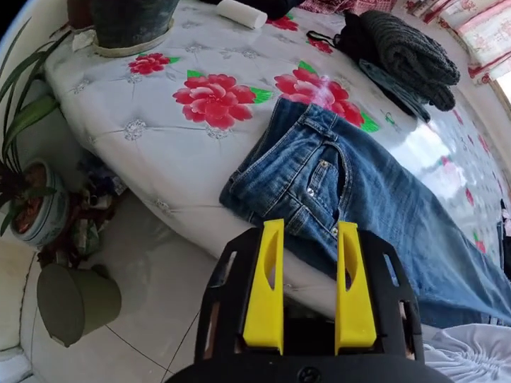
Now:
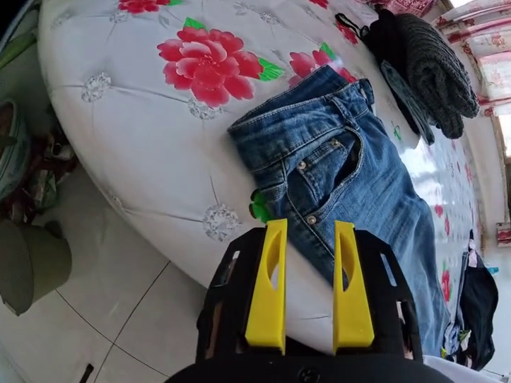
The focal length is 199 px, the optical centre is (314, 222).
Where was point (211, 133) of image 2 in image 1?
[227, 147]
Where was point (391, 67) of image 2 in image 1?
[369, 63]
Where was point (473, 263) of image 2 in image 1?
[510, 232]
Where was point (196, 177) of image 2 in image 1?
[221, 178]
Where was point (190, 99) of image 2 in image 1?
[206, 127]
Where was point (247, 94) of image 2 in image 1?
[247, 116]
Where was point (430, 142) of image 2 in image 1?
[426, 120]
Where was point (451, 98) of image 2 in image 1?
[429, 72]
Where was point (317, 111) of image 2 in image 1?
moved
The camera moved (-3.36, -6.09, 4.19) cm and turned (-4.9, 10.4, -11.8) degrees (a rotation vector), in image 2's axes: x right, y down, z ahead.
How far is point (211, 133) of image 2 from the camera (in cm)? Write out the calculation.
Match in image 1: (227, 147)
Lens distortion: too large to triangulate
Depth ≈ 17.1 cm
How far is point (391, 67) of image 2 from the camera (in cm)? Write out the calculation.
Match in image 1: (369, 63)
Lens distortion: too large to triangulate
Depth ≈ 42.7 cm
